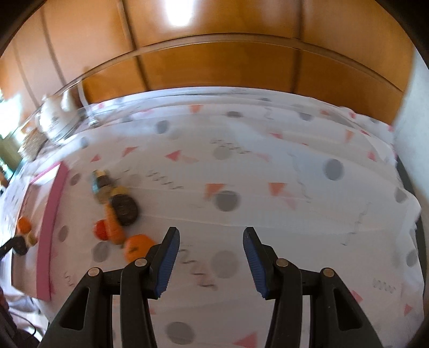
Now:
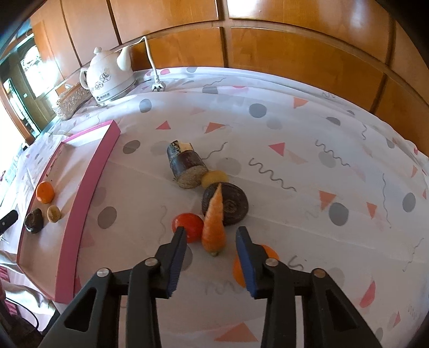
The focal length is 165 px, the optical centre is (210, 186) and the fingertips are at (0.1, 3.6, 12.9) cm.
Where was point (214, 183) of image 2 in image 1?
[112, 196]
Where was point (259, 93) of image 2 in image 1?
[162, 111]
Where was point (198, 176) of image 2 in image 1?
[107, 193]
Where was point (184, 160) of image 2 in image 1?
[97, 184]
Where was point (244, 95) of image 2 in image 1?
[152, 116]
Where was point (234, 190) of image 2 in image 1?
[123, 198]
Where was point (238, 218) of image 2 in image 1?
[131, 218]
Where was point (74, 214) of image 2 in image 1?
[42, 235]
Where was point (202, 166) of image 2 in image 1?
[108, 185]
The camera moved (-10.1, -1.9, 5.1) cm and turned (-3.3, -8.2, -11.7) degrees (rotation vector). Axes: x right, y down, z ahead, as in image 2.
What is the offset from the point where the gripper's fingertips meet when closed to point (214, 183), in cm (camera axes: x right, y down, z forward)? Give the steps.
Same point in image 1: (112, 196)
Lens distortion: too large to triangulate
Depth: about 15.8 cm
Right of the camera = (x - centre x) * depth / focal length = (214 - 210) * 15.8 / 165 = 0.4 cm
Down from the camera = (y - centre y) * depth / focal length = (183 - 186) * 15.8 / 165 = -0.3 cm
Offset = (right, down, depth) - fingertips = (0.4, -0.3, 15.8) - (0.1, 3.6, 12.9) = (0.3, -3.9, 2.9) cm
Would the fingertips close on that exact spot? no
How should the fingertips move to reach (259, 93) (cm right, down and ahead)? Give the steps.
Same point in image 1: (162, 111)
Lens distortion: too large to triangulate
Depth: about 23.7 cm
Right of the camera: about 8.1 cm
Down from the camera: about -15.6 cm
Offset = (right, down, depth) - fingertips = (8.1, -15.6, 23.7) - (0.1, 3.6, 12.9) = (8.0, -19.2, 10.8) cm
Would the fingertips close on that exact spot? no
